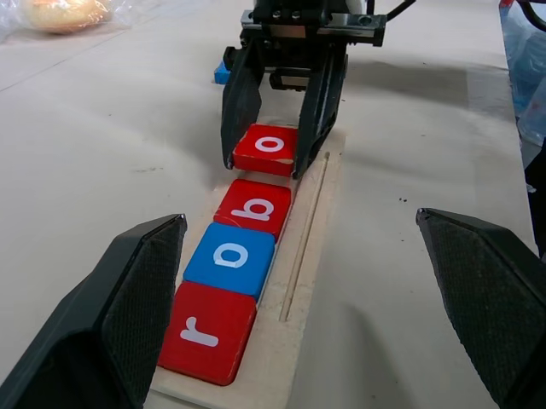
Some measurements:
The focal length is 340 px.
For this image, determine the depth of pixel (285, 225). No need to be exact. 0.14 meters
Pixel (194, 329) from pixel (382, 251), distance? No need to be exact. 0.08 meters
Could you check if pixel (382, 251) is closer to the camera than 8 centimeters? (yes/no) No
